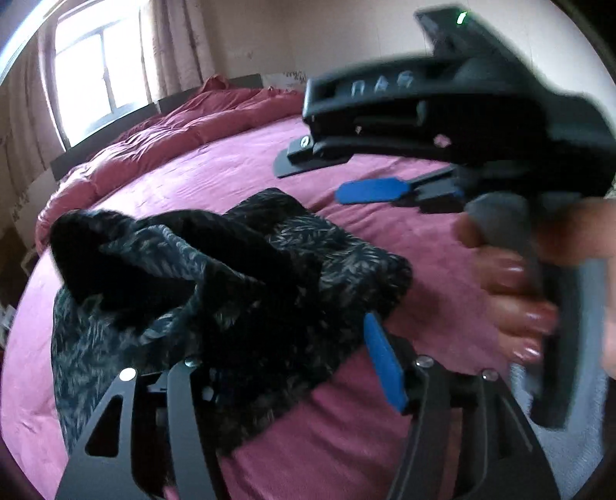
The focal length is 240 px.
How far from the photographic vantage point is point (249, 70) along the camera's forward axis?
162.0cm

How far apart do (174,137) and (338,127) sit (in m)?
1.12

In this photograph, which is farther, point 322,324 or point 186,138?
point 186,138

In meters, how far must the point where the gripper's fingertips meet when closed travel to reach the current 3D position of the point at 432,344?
0.10

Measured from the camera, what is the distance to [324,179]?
0.34m

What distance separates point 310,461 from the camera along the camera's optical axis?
10.6 cm

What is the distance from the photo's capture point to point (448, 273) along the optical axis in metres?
0.19

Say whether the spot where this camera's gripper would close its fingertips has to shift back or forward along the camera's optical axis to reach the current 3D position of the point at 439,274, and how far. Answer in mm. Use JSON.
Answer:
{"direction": "forward", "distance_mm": 60}

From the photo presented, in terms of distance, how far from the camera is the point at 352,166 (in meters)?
0.38

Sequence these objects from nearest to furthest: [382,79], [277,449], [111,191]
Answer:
[382,79] → [277,449] → [111,191]

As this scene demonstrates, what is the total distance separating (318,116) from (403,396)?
119mm

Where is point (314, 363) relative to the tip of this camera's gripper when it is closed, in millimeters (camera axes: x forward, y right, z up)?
(15, 5, -33)

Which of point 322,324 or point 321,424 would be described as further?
point 322,324

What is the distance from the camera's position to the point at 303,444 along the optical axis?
115 mm

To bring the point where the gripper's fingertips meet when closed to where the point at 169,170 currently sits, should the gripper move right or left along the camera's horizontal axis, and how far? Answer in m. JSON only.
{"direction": "left", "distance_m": 0.472}

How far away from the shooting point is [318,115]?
0.09 m

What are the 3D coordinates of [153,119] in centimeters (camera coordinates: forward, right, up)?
(119.9, -109.5, 99.5)

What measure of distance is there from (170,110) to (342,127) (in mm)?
1918

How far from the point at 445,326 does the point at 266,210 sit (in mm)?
206

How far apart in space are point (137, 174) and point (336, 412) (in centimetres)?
113.0

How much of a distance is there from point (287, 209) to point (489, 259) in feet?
0.69

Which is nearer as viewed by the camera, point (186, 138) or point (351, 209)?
point (351, 209)

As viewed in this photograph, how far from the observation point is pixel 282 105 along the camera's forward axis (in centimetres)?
115.6

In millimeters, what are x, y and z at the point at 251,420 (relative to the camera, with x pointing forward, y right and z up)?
(125, -36, -104)

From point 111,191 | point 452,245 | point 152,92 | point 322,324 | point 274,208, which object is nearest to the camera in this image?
point 322,324

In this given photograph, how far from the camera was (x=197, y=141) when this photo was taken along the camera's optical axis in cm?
94.0

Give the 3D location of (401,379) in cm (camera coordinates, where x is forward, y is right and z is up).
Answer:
(7.2, 3.3, -4.2)
